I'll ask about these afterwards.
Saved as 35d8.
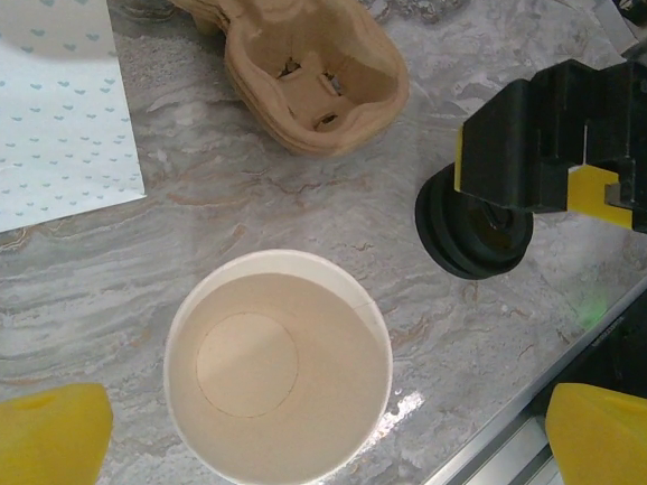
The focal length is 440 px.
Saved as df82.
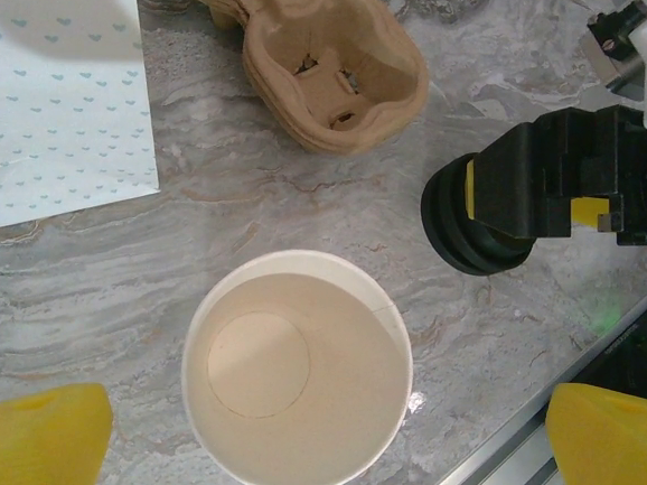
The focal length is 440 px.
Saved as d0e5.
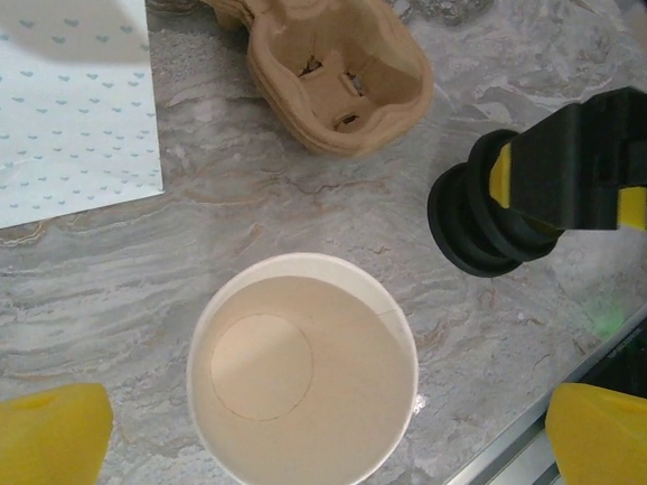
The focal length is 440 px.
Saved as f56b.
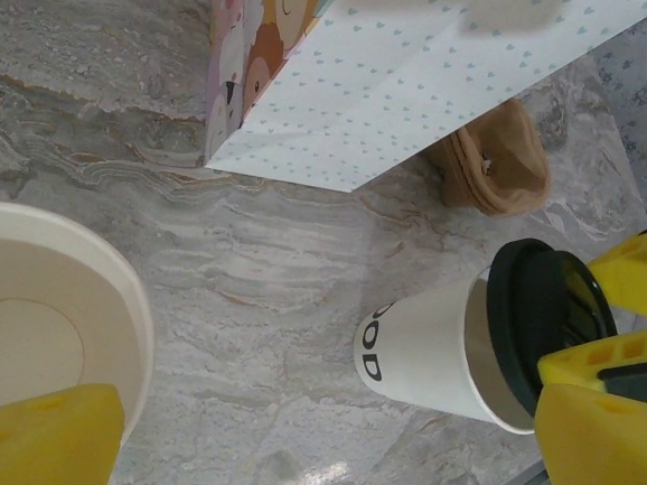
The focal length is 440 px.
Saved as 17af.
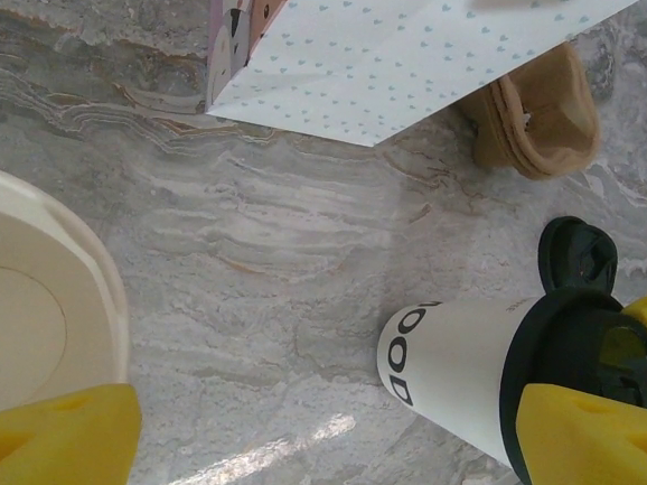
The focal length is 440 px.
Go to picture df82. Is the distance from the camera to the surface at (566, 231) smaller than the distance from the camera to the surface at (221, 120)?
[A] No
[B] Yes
B
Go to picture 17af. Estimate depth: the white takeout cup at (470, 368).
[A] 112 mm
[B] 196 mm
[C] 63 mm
B
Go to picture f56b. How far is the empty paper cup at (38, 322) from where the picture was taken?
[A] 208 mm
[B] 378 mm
A
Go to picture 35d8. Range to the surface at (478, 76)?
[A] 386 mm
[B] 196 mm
A
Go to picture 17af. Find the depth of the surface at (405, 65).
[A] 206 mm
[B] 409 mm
A
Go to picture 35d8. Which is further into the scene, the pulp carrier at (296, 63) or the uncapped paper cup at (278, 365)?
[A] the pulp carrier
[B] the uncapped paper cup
A
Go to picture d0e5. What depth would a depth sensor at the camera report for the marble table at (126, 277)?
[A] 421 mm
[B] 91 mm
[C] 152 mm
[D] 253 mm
D
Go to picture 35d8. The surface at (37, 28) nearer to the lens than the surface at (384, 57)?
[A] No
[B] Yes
B
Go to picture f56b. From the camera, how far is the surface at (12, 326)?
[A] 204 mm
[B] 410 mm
A
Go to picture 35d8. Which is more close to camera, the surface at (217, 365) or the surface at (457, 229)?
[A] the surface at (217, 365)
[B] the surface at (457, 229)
A
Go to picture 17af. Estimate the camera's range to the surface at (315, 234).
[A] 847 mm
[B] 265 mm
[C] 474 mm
B
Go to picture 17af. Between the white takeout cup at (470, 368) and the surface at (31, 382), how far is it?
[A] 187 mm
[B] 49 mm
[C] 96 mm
A
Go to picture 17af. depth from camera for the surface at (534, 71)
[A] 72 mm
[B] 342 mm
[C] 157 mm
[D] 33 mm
B
